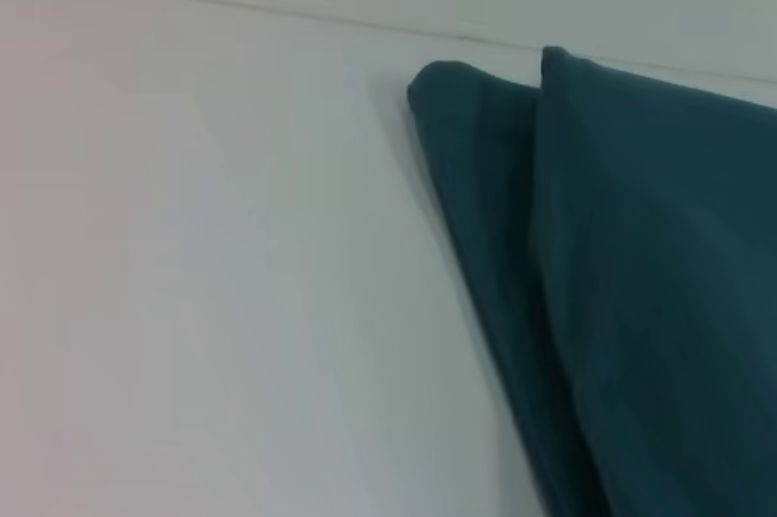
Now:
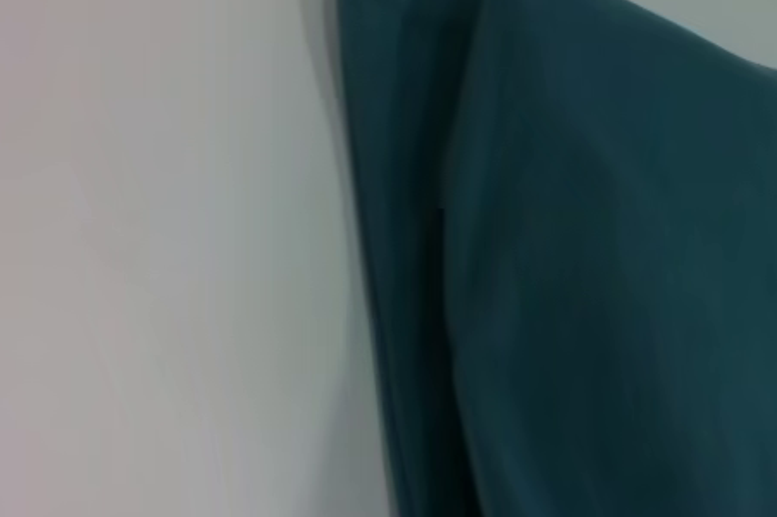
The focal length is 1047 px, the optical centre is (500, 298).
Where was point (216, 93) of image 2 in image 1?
[175, 361]
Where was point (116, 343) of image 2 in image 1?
out of view
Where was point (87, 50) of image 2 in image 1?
[36, 352]
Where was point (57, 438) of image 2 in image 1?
out of view
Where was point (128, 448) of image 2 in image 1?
out of view
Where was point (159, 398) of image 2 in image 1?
out of view
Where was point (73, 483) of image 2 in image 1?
out of view
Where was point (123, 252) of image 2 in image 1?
out of view
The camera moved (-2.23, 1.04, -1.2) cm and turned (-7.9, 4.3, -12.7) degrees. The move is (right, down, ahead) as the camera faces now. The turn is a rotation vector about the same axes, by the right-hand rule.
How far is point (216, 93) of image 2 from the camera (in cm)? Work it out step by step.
Match in image 1: (175, 361)
Lens distortion: small
Without the rotation = (175, 361) rotated by (7.9, -4.3, 12.7) degrees = (95, 133)
Parallax in x = 95 − 216 = -121 px
Pixels from centre = 95 − 500 = -405 px
Depth = (focal length × move right − pixels from centre × move ahead) ÷ parallax = (1047 × (-2.23) − (-405) × (-1.2)) ÷ (-121) = (-2334.81 − 486) ÷ (-121) = -2820.81 ÷ (-121) = 23.3 cm
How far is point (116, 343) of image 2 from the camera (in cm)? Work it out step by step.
Match in image 1: out of view, so can't triangulate
Estimated depth ≈ 19.5 cm
